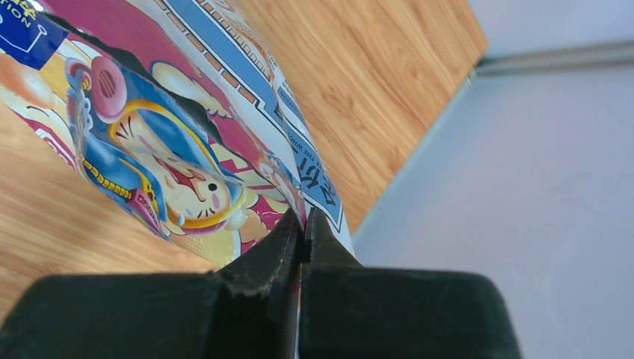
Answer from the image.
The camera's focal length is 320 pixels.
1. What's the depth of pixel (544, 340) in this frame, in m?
Roughly 0.308 meters from the viewpoint.
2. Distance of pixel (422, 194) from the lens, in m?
The depth is 0.514 meters.
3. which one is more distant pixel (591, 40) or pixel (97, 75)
pixel (591, 40)
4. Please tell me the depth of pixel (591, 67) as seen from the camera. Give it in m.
About 0.441 meters.
